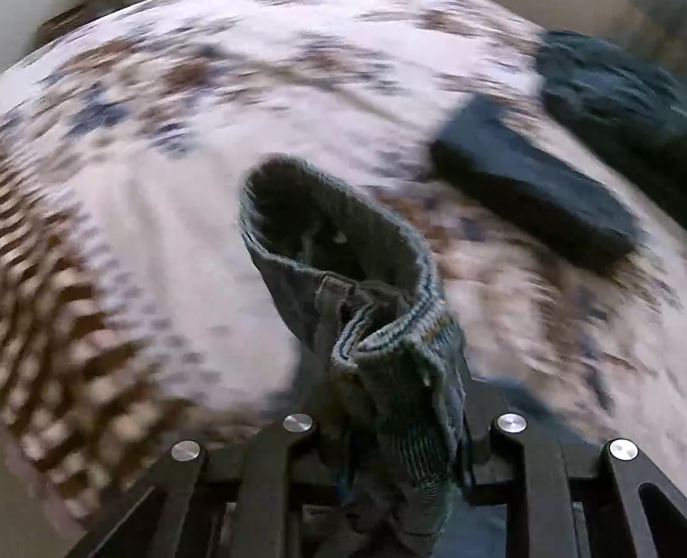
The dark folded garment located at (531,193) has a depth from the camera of 17 inches.
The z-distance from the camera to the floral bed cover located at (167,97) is 20 inches.
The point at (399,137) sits 22 inches from the camera.
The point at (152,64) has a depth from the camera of 22 inches.
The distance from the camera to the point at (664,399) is 15 inches.
